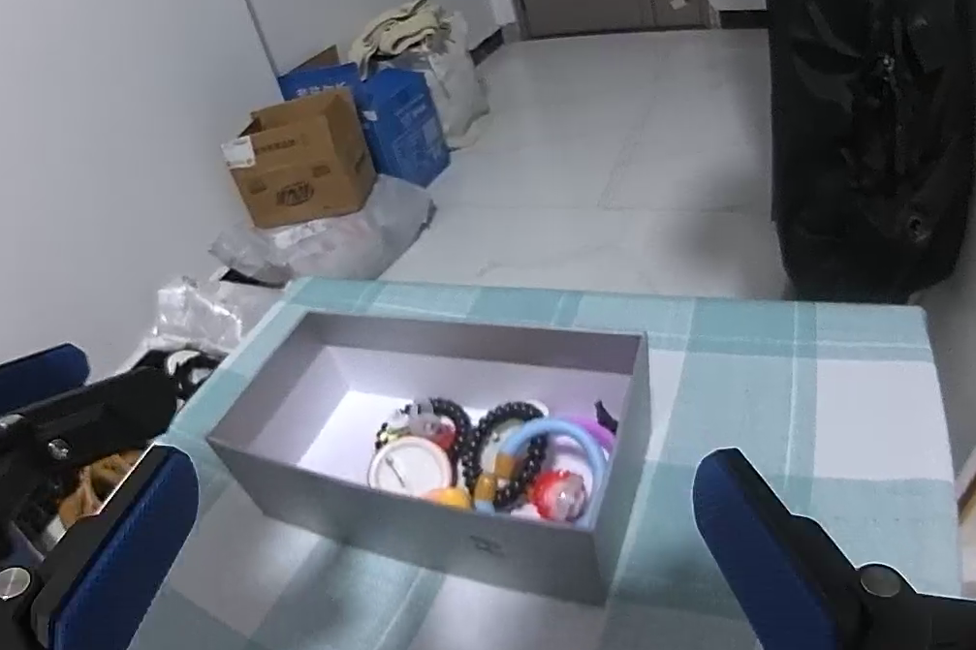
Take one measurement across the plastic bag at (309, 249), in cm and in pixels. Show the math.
Real size: about 44.1 cm
Edge pixels: (241, 273), (431, 208)
Apparent size = sqrt((431 - 241)^2 + (273 - 208)^2) = 201 px
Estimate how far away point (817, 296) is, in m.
0.457
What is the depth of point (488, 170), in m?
1.516
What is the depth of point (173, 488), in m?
0.091
